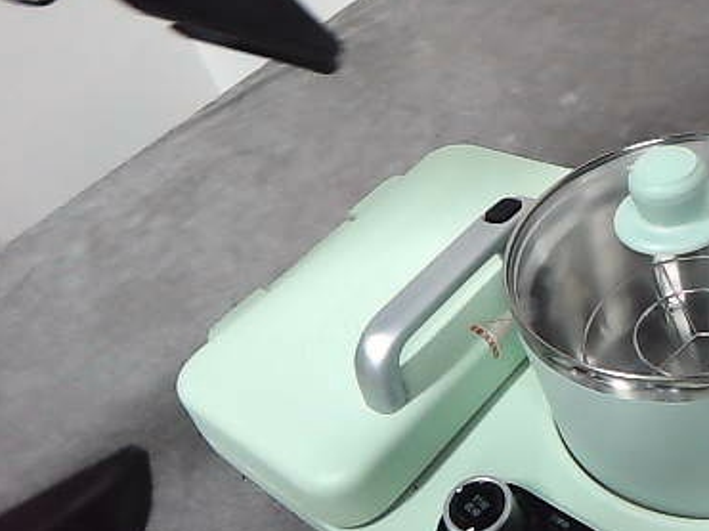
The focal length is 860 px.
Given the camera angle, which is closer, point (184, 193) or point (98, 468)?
point (98, 468)

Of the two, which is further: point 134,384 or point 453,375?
point 134,384

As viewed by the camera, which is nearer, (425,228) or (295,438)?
(295,438)

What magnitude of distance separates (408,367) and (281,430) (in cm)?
7.5

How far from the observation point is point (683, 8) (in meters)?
0.799

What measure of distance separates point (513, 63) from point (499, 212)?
431 millimetres

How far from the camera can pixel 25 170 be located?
1.630 meters

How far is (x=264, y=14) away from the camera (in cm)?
38.3

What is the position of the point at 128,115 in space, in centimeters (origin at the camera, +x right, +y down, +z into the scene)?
(-41.8, -28.2, 169.2)

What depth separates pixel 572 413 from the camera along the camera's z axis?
14.41 inches

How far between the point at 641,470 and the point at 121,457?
28.2 centimetres

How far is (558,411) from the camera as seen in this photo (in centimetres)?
38.3

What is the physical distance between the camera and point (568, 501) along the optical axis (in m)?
0.388

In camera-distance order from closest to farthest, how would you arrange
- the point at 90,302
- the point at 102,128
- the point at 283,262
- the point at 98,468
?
the point at 98,468
the point at 283,262
the point at 90,302
the point at 102,128

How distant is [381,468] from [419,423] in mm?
28

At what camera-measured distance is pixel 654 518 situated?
1.195ft

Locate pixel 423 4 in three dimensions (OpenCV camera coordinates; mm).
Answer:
(82, -313, 1031)

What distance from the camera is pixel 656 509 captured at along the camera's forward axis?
36.6cm

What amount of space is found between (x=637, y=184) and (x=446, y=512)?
169 mm

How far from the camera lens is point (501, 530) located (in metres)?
0.372

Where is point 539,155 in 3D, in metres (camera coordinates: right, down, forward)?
(0.154, -0.092, 0.705)

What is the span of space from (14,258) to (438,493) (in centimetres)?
61.9

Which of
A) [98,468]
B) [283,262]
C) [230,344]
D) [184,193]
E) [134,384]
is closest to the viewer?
[98,468]
